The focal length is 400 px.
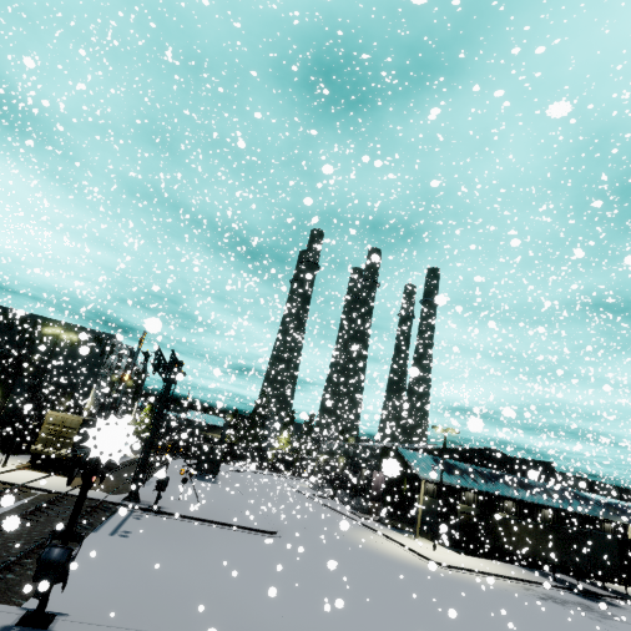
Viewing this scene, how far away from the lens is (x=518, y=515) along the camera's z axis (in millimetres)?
45202

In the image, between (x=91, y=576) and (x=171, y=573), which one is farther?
(x=171, y=573)

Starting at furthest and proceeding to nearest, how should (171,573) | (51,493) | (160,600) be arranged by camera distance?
(51,493) > (171,573) > (160,600)

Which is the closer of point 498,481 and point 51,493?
point 51,493

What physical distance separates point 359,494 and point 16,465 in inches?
1421

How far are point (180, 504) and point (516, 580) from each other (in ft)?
81.3

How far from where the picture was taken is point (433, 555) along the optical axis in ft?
98.9

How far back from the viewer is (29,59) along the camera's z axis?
5516 mm

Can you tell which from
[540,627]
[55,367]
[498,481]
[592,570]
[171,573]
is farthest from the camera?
[55,367]

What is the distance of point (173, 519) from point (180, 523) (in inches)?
31.1

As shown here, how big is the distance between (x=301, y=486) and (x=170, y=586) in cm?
5675

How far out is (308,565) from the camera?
20.4 metres

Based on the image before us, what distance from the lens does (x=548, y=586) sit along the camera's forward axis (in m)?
8.48

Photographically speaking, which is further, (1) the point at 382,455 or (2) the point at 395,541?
(1) the point at 382,455

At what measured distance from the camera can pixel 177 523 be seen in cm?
2300

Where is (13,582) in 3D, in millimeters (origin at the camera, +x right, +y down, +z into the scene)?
(-8630, 7674, 10947)

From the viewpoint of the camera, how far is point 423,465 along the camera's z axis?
36.9 metres

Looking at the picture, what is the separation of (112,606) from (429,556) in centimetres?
2486

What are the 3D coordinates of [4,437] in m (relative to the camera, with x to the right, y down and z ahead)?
(-28.06, 11.11, 34.87)

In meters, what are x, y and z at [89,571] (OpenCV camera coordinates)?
(-7.77, 8.84, 13.24)

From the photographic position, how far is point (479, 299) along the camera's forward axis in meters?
11.3

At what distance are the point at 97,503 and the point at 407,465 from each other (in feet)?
103

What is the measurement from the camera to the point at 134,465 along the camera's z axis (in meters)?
43.4
